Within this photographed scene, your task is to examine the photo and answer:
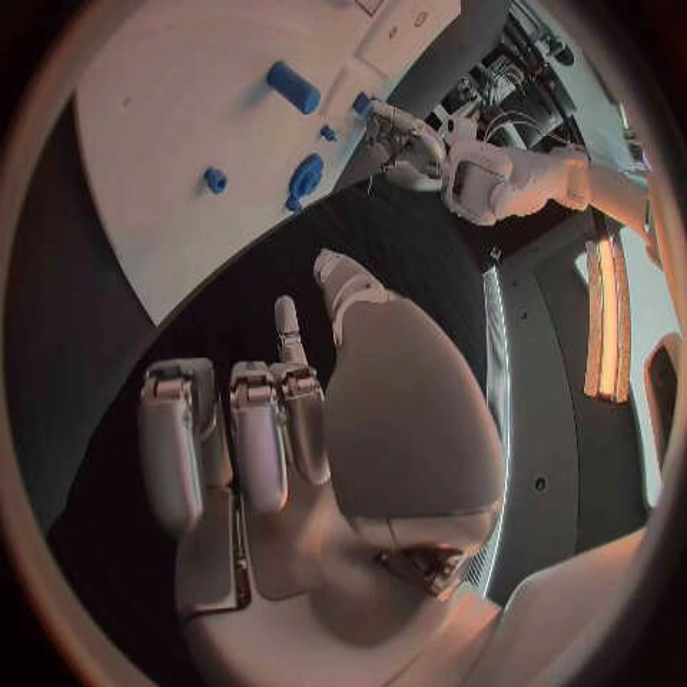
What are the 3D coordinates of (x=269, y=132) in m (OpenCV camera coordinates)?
(-0.061, -0.149, 0.126)

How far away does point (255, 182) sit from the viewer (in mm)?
167

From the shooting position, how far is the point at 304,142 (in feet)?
0.578

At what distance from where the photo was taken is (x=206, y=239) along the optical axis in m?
0.164

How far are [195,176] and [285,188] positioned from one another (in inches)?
5.94

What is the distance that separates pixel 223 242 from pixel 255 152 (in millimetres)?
100

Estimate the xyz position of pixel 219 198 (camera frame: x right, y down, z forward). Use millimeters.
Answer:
(-109, -105, 138)

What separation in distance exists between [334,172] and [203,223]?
270mm

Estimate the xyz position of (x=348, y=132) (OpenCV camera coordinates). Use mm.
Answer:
(14, -257, 229)

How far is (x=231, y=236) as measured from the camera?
0.202m

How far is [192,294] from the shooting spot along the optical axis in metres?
0.208

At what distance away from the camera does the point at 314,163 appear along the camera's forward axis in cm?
21.7

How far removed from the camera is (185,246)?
139 millimetres

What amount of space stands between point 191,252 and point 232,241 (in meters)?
0.070

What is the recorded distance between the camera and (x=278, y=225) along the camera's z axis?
29.6 centimetres

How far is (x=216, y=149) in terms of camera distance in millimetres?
96

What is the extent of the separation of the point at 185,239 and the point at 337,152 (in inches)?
9.95

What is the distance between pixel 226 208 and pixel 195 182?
5.9 cm
